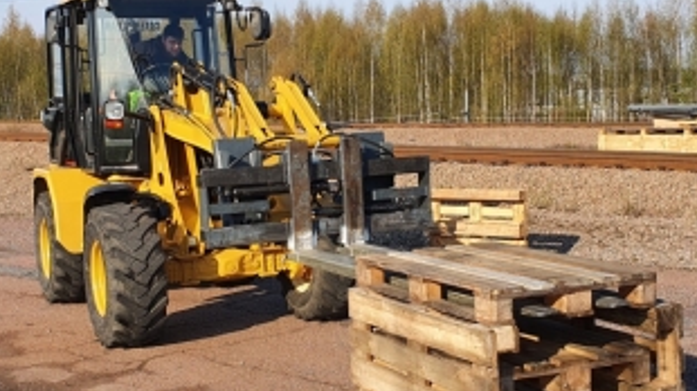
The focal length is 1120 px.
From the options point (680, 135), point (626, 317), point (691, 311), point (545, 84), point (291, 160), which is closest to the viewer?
point (626, 317)

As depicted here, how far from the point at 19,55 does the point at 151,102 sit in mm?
62140

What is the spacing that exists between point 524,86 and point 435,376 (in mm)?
49875

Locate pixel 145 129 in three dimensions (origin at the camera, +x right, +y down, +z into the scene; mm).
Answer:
(-1758, -573, 9604)

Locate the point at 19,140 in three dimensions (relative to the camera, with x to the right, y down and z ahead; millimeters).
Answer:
(-9231, -1546, 31016)

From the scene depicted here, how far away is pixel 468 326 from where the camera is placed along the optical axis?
5063 mm

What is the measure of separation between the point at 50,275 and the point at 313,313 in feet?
9.86

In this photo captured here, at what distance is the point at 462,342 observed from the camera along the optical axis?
5.10m

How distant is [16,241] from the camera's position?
661 inches

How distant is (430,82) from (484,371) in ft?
171

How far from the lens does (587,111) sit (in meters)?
50.7

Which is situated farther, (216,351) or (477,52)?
(477,52)

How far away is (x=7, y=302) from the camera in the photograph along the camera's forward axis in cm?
1152

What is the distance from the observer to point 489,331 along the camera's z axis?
195 inches

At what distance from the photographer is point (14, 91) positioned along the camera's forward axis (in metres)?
69.0

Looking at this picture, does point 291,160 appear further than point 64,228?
No

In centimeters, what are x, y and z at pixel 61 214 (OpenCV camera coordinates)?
(-262, 17, 1010)

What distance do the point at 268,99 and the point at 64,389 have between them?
11.1ft

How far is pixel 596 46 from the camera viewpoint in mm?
53026

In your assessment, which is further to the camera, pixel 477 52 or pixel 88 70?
pixel 477 52

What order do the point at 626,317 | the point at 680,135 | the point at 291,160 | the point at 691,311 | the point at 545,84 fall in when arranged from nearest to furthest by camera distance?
the point at 626,317
the point at 291,160
the point at 691,311
the point at 680,135
the point at 545,84

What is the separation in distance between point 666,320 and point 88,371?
4.72 metres

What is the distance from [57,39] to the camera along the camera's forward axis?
10456 millimetres
